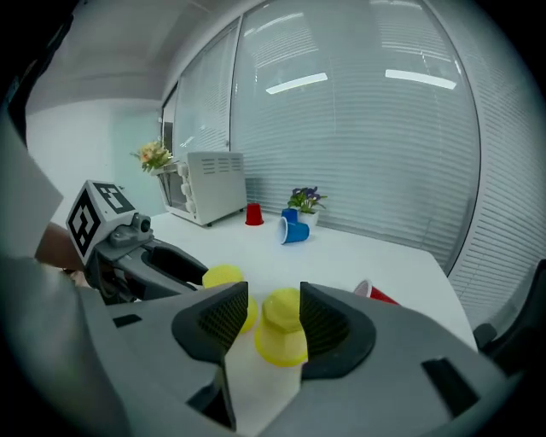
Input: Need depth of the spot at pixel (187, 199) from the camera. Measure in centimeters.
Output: About 40.8 cm.
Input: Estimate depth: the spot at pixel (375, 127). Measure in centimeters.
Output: About 29.6 cm.
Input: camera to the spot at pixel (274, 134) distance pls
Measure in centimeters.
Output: About 50.5 cm.
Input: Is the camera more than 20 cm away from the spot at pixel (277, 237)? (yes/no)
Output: Yes.
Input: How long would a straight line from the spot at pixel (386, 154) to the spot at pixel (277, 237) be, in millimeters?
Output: About 437 mm.
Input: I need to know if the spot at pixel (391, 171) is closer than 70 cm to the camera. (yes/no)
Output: Yes.
